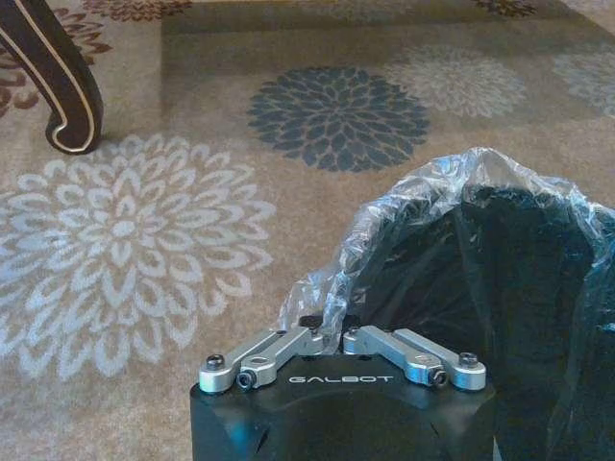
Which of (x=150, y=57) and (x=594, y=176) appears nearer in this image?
(x=594, y=176)

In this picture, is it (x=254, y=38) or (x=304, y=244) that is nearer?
(x=304, y=244)

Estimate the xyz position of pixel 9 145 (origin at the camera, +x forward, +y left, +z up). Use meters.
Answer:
(0.665, 0.532, 0.160)

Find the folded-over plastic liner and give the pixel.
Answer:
(404, 206)

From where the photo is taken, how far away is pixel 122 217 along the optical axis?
0.581 metres

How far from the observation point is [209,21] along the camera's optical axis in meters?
1.016

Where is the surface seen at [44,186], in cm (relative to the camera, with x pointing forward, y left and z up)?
(61.0, 43.0, 8.0)

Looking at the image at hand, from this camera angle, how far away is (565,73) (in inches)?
37.87

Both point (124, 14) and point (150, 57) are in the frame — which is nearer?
point (150, 57)

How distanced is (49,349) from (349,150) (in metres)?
0.555

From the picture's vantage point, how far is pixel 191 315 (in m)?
0.489

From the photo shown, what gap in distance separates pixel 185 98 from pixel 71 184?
0.297m

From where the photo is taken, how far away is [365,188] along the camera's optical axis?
2.147ft

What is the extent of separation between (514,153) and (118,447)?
0.798 m

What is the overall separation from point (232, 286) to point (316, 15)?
909mm

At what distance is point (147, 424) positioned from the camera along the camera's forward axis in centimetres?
40.7

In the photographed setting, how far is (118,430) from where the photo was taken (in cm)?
40.2

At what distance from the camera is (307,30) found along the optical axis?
101.7 centimetres
